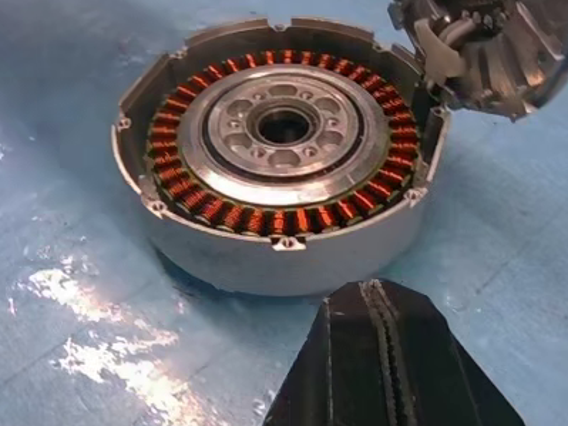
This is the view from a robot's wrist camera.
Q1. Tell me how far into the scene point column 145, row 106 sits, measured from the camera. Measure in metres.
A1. Close to 0.176 metres.

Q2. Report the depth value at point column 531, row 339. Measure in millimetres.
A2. Approximately 150 millimetres.

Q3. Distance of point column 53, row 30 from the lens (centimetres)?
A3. 25.6 centimetres or so.

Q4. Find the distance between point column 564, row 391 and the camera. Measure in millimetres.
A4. I'd estimate 141 millimetres.

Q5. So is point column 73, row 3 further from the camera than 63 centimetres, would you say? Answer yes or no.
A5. no

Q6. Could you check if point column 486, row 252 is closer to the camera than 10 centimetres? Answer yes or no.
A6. no

